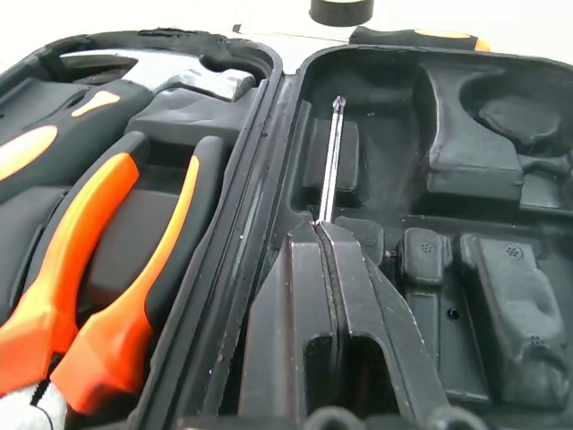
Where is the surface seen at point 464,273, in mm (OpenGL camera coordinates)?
(57, -18, -112)

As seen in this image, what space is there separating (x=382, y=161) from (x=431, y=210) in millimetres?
32

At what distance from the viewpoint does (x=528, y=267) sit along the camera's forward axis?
109 mm

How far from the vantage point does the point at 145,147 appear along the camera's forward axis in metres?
0.149

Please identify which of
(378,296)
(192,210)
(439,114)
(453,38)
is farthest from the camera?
(453,38)

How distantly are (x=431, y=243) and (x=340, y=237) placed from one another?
0.149 feet

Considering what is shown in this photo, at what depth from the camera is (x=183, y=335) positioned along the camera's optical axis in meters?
0.092

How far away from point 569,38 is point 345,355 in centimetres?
31.0

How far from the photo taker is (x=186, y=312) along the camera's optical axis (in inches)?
3.79

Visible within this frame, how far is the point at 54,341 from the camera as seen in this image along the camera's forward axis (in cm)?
9.5

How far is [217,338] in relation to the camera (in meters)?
0.091

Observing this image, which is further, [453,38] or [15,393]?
[453,38]

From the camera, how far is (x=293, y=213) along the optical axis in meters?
0.124

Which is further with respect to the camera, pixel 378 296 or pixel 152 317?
pixel 152 317

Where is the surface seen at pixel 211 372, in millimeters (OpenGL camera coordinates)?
(-18, -38, -86)

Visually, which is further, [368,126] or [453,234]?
[368,126]

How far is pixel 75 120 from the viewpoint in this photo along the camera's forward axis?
15.0cm

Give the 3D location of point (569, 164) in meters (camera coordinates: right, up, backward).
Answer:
(0.115, 0.022, -0.140)

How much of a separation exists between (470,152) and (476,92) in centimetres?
4.9

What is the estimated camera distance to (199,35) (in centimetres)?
19.6

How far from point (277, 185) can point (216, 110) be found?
2.31 inches

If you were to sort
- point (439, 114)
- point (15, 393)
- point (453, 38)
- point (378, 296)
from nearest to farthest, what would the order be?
point (378, 296) → point (15, 393) → point (439, 114) → point (453, 38)

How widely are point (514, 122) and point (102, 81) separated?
0.686ft
